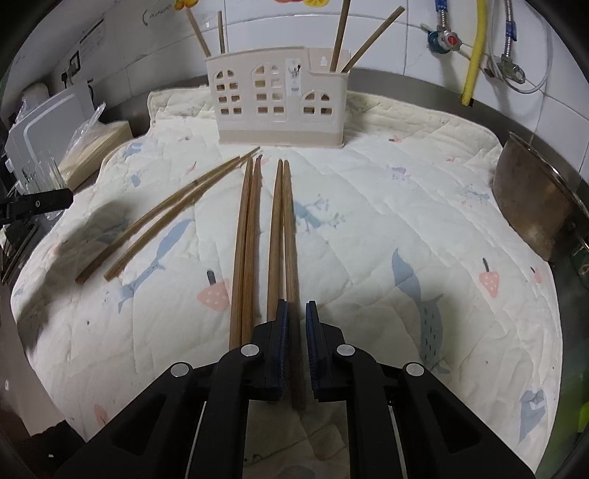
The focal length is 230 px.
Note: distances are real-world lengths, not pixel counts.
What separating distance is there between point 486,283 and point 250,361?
0.183 metres

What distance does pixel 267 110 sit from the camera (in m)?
0.259

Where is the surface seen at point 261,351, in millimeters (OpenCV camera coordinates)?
(-11, 36, 75)

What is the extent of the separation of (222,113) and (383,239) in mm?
281

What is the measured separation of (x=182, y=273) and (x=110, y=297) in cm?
7.2

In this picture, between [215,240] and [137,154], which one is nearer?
[215,240]

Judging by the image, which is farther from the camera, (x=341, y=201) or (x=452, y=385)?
(x=341, y=201)

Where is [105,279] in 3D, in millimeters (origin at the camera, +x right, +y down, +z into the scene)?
(-169, 25, 151)

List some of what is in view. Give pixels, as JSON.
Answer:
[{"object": "yellow hose", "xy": [475, 52]}, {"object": "metal pot", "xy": [538, 199]}]

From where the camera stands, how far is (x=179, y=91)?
0.342m

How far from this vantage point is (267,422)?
3.55 inches

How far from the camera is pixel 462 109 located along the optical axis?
10.11 inches

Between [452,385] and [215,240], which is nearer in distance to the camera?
[452,385]

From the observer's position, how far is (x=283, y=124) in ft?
0.888

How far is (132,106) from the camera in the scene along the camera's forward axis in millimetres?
396

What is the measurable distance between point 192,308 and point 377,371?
118 millimetres

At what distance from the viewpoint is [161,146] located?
0.336 meters

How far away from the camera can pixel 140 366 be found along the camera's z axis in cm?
10.6
